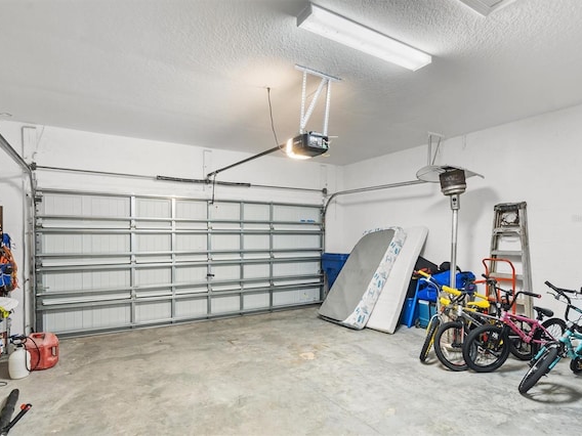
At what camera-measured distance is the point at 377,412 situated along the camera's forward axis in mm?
2586

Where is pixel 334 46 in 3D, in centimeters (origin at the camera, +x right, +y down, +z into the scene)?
(33, -130, 251)

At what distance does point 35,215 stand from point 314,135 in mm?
3828

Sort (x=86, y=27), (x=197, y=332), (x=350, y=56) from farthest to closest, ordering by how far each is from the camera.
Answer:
(x=197, y=332), (x=350, y=56), (x=86, y=27)

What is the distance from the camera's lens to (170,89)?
3.28 meters

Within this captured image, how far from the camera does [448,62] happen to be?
9.19ft

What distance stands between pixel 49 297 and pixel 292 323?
3.43m

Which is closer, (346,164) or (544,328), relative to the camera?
(544,328)

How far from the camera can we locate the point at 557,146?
4.00 meters

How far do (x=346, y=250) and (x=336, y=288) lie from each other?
1.63m

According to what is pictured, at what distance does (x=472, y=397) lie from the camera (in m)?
2.85

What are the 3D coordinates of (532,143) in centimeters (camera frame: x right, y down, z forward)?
(302, -93, 422)

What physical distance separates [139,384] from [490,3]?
3.97 meters

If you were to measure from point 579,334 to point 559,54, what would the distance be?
2.33m

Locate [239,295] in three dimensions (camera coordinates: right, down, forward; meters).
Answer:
(-0.92, 1.37, 5.79)

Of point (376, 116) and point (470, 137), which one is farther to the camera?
point (470, 137)

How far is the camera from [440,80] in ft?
10.3

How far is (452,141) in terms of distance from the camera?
5102mm

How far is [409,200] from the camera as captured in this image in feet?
18.9

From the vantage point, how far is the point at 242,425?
7.79ft

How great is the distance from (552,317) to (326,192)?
4.17m

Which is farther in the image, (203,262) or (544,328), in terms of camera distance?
(203,262)

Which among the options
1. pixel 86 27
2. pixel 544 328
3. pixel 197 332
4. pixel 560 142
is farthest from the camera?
pixel 197 332
